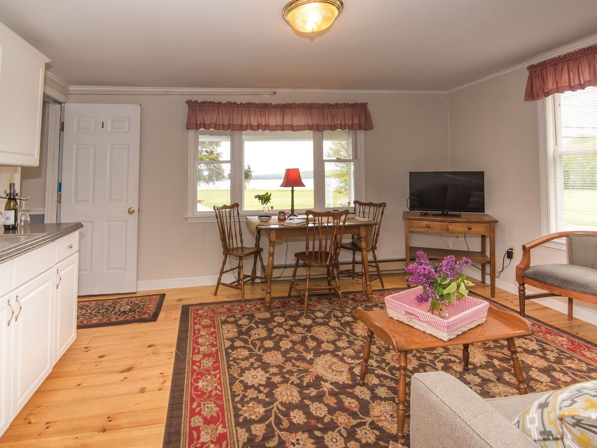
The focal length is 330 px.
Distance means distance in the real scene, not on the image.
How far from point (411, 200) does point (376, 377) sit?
2699 mm

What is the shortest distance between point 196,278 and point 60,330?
1.97 meters

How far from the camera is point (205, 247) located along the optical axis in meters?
4.16

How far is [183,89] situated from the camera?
13.3 ft

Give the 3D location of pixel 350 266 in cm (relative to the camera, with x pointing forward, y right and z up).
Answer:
(451, 71, -58)

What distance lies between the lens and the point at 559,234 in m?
3.03

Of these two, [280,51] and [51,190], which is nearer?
[280,51]

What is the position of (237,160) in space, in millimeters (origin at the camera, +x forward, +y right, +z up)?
(4193, -773, 795)

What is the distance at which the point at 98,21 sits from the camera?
2.49m

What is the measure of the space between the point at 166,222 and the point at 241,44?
2.24 meters

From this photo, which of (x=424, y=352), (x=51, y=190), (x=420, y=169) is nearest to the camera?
(x=424, y=352)

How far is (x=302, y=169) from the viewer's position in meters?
4.39

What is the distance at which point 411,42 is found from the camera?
3.00m

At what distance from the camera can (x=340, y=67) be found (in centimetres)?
357

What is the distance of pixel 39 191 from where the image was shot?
393 cm

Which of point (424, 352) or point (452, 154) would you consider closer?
point (424, 352)

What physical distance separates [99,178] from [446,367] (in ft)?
12.8

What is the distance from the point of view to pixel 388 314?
1.97 metres

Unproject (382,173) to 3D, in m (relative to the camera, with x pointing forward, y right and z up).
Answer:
(4.56, 1.15, 0.69)

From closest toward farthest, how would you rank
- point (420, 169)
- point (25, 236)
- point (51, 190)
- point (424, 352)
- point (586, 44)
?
point (25, 236) < point (424, 352) < point (586, 44) < point (51, 190) < point (420, 169)

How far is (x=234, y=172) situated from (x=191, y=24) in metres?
1.85

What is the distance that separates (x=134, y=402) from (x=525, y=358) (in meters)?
2.55

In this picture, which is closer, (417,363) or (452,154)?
(417,363)
